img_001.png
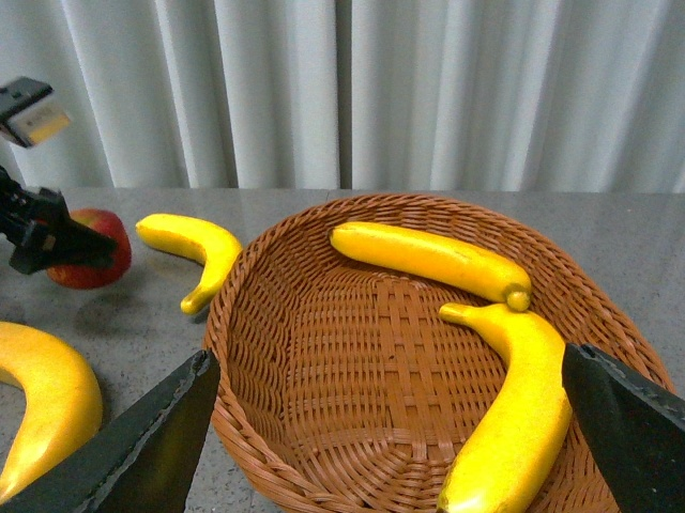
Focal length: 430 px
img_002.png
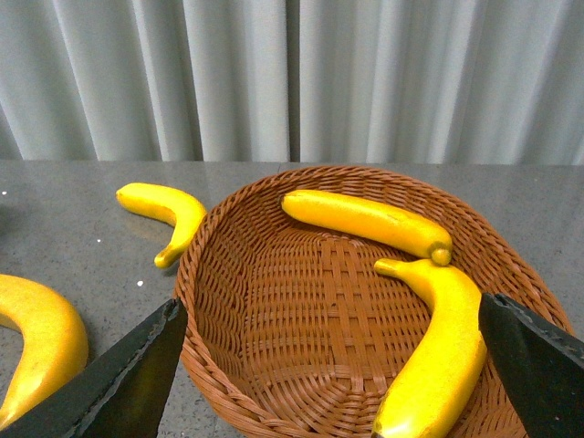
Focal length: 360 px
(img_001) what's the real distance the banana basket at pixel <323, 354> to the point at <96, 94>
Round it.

53 centimetres

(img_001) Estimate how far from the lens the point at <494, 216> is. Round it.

Maybe 39 centimetres.

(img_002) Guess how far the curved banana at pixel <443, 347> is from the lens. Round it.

I'd say 23 centimetres.

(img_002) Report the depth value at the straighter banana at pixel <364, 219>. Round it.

That's 38 centimetres.

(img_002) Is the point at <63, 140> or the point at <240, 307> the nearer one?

It's the point at <240, 307>.

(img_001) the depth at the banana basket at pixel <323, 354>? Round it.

Roughly 32 centimetres.

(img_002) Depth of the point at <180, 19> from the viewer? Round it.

About 58 centimetres.

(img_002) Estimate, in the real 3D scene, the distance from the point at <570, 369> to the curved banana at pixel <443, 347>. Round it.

Around 17 centimetres.

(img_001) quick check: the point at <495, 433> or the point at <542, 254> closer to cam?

Looks like the point at <495, 433>.

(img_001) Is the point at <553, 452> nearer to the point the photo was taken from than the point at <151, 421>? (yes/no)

no

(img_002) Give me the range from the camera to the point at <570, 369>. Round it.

Estimated at 7 centimetres.

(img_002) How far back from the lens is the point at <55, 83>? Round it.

64 centimetres or so.

